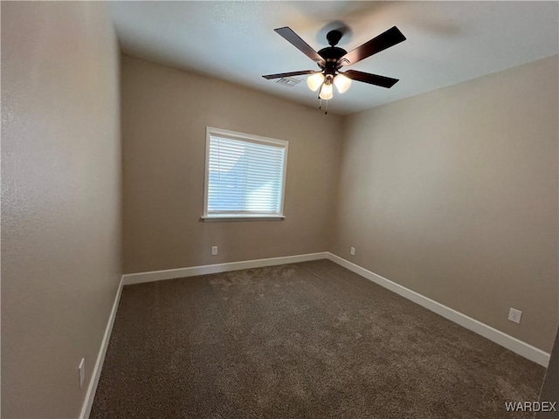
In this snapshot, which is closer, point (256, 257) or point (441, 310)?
point (441, 310)

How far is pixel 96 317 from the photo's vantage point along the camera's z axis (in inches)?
62.2

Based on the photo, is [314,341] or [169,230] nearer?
[314,341]

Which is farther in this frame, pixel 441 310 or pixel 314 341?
pixel 441 310

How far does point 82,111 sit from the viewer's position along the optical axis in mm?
1231

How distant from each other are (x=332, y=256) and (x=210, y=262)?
7.13 ft

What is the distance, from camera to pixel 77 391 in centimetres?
119

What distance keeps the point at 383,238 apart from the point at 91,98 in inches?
137

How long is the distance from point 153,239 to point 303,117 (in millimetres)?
2834

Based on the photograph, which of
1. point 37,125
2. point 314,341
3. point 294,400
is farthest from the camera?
point 314,341

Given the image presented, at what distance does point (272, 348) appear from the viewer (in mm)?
2014

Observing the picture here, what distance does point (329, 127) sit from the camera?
162 inches

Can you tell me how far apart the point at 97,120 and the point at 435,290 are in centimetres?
360

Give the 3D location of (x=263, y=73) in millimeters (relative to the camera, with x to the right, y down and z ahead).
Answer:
(-189, -1591, 2811)

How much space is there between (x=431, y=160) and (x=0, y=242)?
3.46 m

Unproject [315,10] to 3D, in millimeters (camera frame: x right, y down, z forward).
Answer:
(266, -1460, 1763)

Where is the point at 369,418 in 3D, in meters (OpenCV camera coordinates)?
(0.55, 1.28, 1.47)

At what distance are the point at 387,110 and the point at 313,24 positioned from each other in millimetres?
1987

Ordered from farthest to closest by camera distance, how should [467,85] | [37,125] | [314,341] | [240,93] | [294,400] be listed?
1. [240,93]
2. [467,85]
3. [314,341]
4. [294,400]
5. [37,125]

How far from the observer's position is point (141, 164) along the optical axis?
284cm

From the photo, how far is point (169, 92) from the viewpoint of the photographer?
2871 mm

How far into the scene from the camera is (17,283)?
66cm

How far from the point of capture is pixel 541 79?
2072 mm
